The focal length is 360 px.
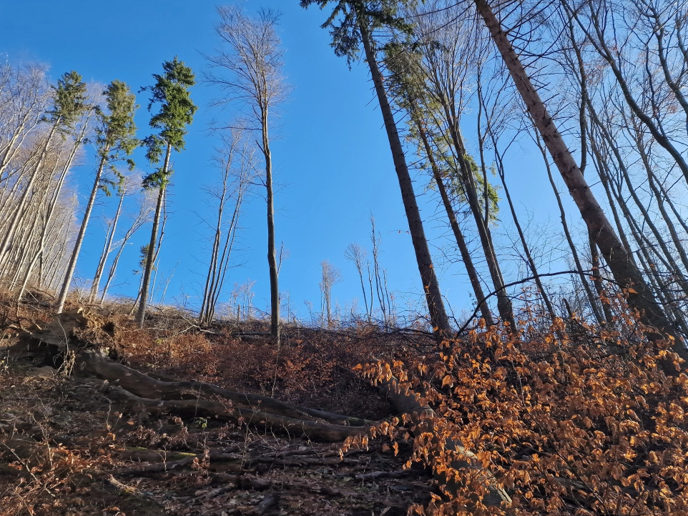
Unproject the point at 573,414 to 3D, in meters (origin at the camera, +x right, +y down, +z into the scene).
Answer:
(2.09, 1.42, 3.21)

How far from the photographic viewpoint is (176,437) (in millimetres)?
4493

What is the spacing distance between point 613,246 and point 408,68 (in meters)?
8.62

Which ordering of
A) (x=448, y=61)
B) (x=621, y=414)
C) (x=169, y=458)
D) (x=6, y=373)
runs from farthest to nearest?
(x=448, y=61) > (x=6, y=373) > (x=169, y=458) > (x=621, y=414)

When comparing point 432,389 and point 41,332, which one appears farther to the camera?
point 41,332

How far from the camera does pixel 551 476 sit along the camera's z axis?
259cm

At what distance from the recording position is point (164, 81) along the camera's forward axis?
585 inches

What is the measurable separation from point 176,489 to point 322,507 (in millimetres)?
1464

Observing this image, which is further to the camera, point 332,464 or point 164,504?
point 332,464

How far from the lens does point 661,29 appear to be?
9.88m

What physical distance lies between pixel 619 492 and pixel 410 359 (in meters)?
2.44

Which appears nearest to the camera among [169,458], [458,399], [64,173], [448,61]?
[169,458]

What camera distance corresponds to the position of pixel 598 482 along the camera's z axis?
272 centimetres

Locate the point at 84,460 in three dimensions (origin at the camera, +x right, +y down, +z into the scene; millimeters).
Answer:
(-2689, 2106, 3702)

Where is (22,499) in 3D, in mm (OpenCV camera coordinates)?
(-2677, 2012, 2975)

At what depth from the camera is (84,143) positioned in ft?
56.3

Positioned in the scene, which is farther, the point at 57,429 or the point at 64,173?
the point at 64,173

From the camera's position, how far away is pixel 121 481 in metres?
3.55

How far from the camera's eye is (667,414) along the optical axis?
296 centimetres

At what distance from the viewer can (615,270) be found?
407 cm

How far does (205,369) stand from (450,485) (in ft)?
21.1

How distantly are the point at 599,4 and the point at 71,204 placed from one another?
34.8 meters

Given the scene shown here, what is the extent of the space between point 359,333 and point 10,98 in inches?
838
